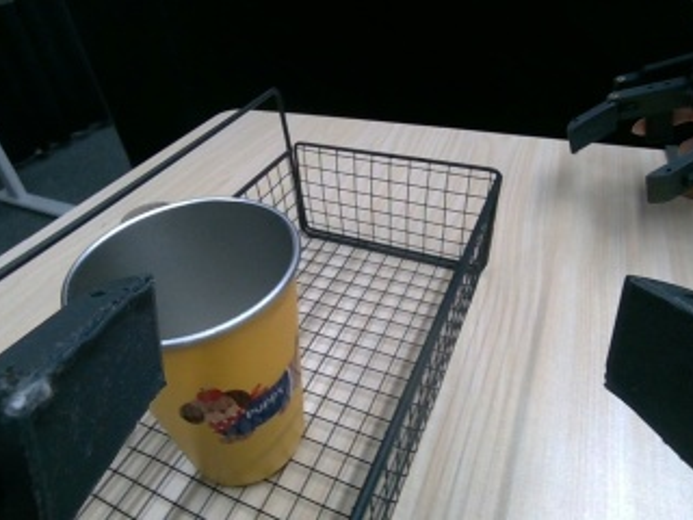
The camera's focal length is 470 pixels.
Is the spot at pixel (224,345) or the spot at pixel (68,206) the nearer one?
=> Comparing how far the spot at pixel (224,345) and the spot at pixel (68,206) are from the camera, the nearer is the spot at pixel (224,345).
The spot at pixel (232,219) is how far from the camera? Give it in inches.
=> The picture puts the spot at pixel (232,219) at a depth of 8.1 in.
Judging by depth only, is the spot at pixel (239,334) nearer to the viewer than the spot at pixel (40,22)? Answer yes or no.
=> yes
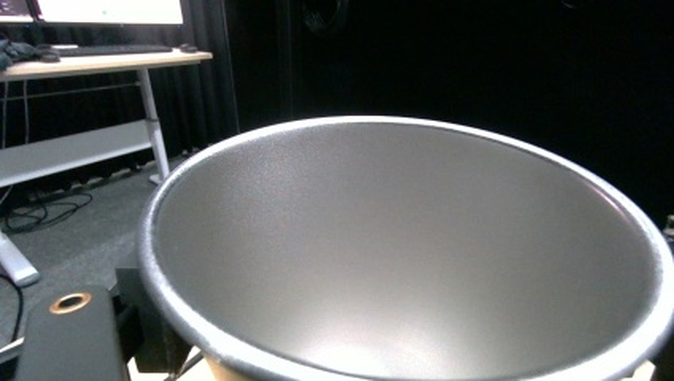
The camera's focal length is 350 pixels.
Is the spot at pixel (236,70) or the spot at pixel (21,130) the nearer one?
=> Comparing how far the spot at pixel (236,70) and the spot at pixel (21,130) are from the camera, the nearer is the spot at pixel (236,70).
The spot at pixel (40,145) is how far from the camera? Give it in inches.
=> The picture puts the spot at pixel (40,145) at a depth of 59.2 in.
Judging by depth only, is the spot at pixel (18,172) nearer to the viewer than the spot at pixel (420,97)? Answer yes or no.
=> no
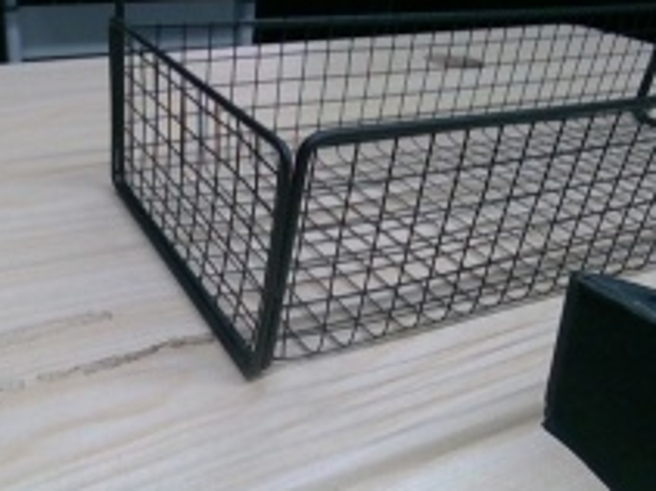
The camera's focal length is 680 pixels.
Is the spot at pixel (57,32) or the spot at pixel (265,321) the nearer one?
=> Comparing how far the spot at pixel (57,32) and the spot at pixel (265,321) are from the camera, the nearer is the spot at pixel (265,321).
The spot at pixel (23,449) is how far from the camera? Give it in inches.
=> The picture puts the spot at pixel (23,449) at a depth of 6.8 in.
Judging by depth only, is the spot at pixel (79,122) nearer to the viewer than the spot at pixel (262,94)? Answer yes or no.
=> yes
